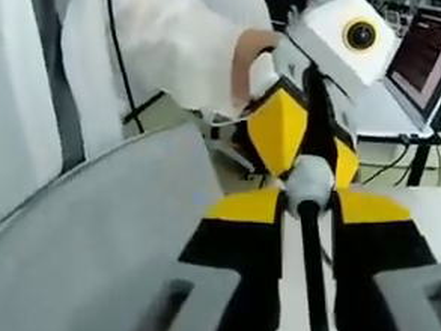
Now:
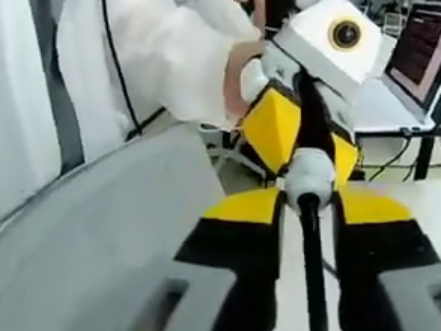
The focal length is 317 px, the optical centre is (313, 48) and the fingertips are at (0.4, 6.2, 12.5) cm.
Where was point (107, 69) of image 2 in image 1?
[110, 64]
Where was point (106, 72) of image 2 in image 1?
[109, 67]
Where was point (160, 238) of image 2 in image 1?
[160, 239]
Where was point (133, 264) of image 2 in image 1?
[133, 265]
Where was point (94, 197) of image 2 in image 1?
[94, 196]
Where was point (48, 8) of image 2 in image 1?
[52, 4]
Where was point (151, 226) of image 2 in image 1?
[150, 227]
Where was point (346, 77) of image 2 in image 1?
[356, 78]
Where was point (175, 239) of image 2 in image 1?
[177, 241]
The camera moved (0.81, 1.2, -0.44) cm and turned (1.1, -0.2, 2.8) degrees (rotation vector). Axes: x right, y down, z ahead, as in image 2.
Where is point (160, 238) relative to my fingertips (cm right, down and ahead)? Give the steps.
Match in image 1: (160, 239)
Lens distortion: too large to triangulate
Depth ~ 23.5 cm
Right of the camera ~ -14.5 cm
Down from the camera ~ 18.0 cm
From the fingertips = (right, down, depth) - fingertips = (-14.5, 18.0, 23.5) - (0.4, 6.2, 12.5) = (-14.9, 11.8, 11.0) cm
Between the fingers? no
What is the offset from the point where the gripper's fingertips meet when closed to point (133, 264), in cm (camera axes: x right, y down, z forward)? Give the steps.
Match in image 1: (133, 265)
Lens distortion: too large to triangulate
Depth ~ 19.2 cm
Right of the camera ~ -15.5 cm
Down from the camera ~ 18.5 cm
From the fingertips = (right, down, depth) - fingertips = (-15.5, 18.5, 19.2) - (0.4, 6.2, 12.5) = (-15.9, 12.3, 6.7) cm
Between the fingers? no
